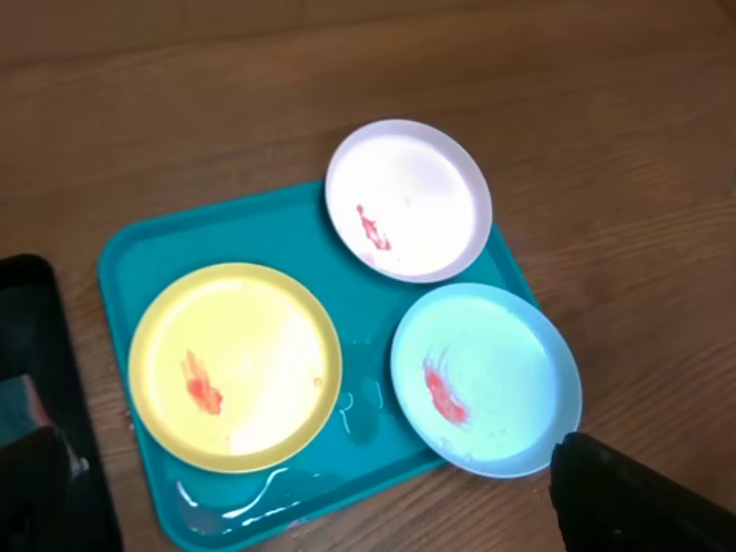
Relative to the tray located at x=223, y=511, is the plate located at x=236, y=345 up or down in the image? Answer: up
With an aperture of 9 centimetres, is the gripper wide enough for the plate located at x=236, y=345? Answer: Nope.
